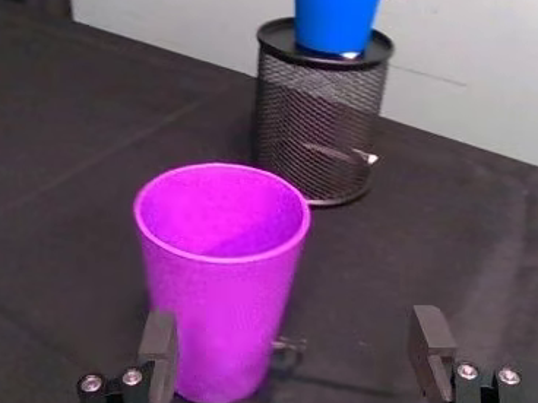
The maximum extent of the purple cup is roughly 9 centimeters.
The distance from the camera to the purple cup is 25 centimeters.
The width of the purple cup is 5 centimeters.
